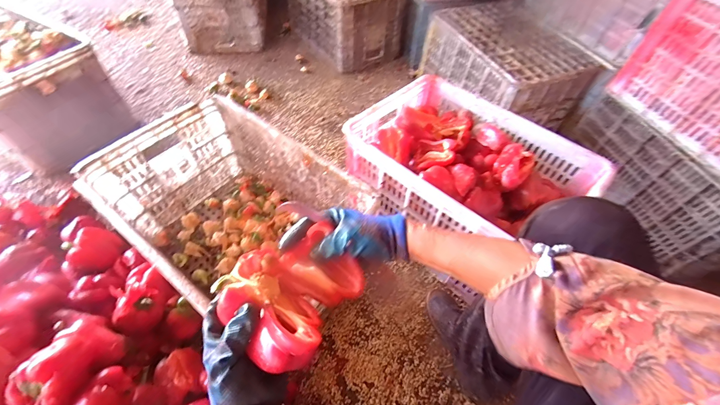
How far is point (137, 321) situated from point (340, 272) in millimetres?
463

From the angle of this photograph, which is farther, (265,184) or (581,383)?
(265,184)

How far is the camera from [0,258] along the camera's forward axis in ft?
2.243

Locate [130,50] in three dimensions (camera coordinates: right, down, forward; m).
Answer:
(-1.039, -0.687, 1.401)

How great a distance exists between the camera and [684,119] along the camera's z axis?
72.0 cm

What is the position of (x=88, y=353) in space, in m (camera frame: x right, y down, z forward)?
(-0.441, 0.245, 0.503)

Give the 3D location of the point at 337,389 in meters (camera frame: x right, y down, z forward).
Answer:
(-0.047, 0.391, 0.646)

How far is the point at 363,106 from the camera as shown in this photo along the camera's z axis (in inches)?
48.15

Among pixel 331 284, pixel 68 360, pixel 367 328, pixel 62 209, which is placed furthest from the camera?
pixel 62 209

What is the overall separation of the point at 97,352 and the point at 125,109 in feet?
2.747

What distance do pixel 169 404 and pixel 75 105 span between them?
35.89 inches

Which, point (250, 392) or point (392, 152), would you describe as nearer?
point (250, 392)

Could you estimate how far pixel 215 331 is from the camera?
0.345m

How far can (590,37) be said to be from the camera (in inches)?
39.30

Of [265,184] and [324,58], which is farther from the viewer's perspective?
[324,58]

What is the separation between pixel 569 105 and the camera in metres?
1.044

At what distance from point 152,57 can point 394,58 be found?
107.2 cm

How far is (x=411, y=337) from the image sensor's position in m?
0.712

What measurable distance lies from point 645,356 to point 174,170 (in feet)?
2.932

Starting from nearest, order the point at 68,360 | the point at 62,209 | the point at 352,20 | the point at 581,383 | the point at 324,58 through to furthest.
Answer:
the point at 581,383
the point at 68,360
the point at 62,209
the point at 352,20
the point at 324,58

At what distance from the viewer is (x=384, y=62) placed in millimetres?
1432

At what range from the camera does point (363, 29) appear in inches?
49.26

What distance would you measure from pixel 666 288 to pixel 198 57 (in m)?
1.622
